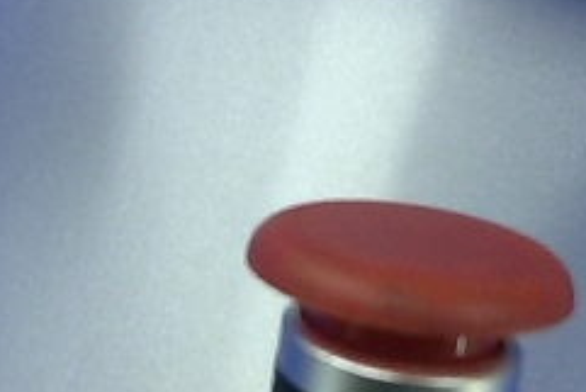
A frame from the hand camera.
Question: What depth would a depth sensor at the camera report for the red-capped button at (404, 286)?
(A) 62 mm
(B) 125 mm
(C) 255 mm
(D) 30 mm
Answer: B

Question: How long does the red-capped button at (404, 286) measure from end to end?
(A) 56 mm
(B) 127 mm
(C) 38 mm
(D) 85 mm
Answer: C

